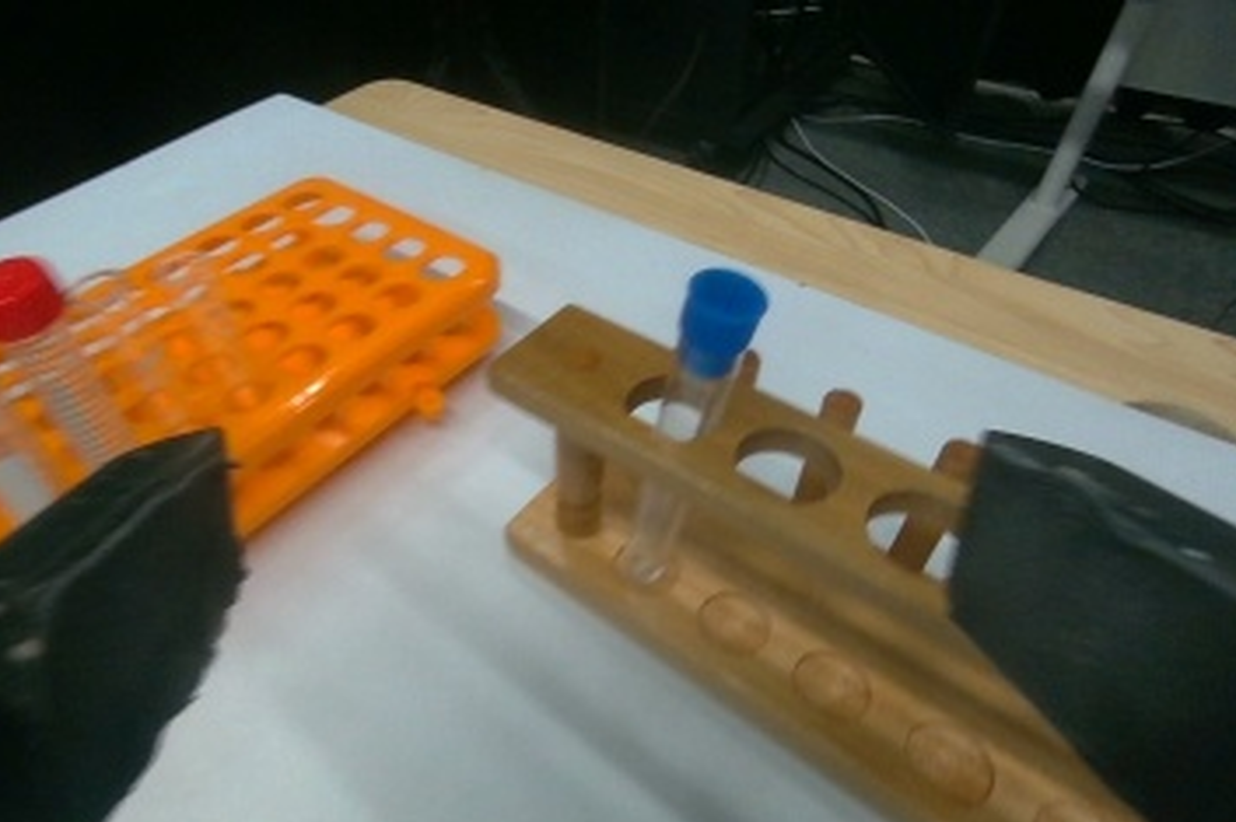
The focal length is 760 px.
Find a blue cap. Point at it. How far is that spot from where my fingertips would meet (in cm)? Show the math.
Where the fingertips would meet: pixel (573, 463), depth ~ 11.2 cm
Blue cap: pixel (723, 313), depth ~ 14.9 cm
Forward = object depth - fingertip depth = 14.9 - 11.2 = 3.7 cm
Right of the fingertips ~ 3.2 cm
Down from the fingertips ~ -2.7 cm
Distance = sqrt(forward**2 + right**2 + down**2) = sqrt(3.7**2 + 3.2**2 + (-2.7)**2) = 5.6 cm
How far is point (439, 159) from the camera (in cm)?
45.8
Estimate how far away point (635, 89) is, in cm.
147.0
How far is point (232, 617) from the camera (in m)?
0.247
